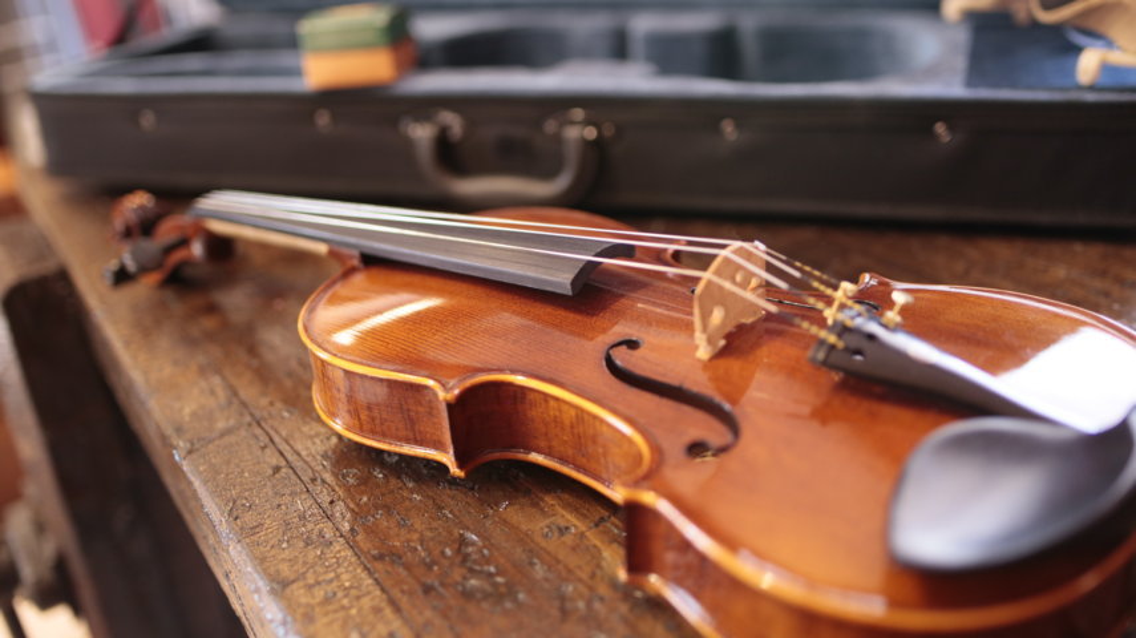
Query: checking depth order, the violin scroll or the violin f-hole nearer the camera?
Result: violin f-hole
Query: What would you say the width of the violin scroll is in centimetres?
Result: 4.3
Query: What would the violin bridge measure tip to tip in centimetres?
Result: 4.3
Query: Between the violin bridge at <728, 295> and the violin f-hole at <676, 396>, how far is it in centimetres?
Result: 4.0
